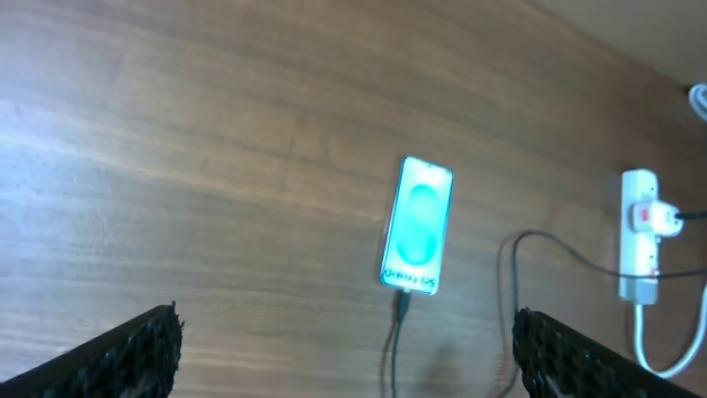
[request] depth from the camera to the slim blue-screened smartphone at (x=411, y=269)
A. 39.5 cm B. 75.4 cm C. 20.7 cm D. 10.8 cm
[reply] A
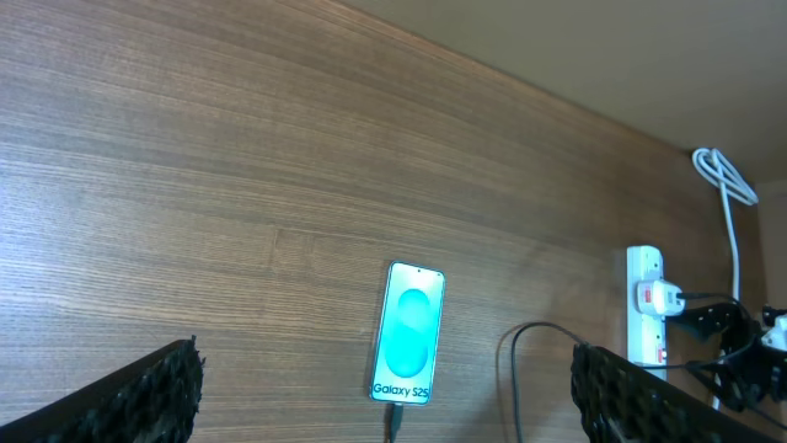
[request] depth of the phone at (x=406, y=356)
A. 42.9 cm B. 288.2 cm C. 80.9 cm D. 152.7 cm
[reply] A
